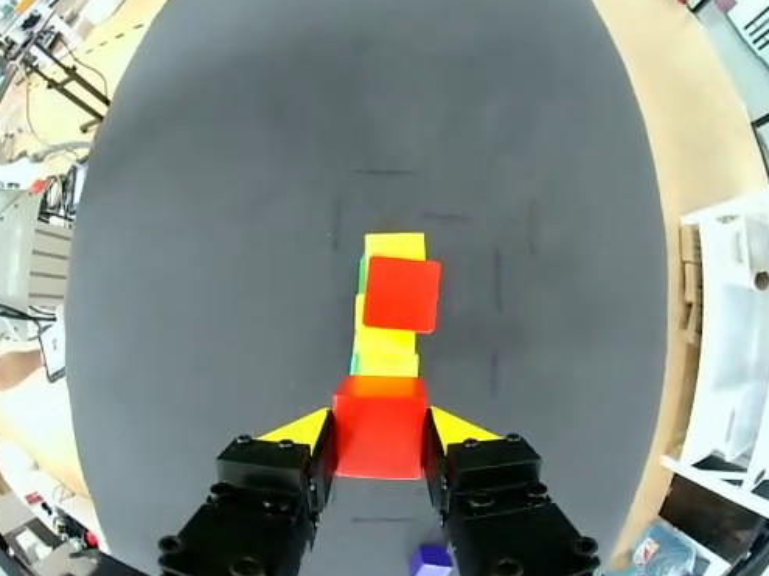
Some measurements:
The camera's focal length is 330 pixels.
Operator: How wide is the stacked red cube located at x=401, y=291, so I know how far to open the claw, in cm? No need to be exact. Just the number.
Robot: 3
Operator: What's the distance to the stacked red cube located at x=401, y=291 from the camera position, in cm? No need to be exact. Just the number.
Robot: 13
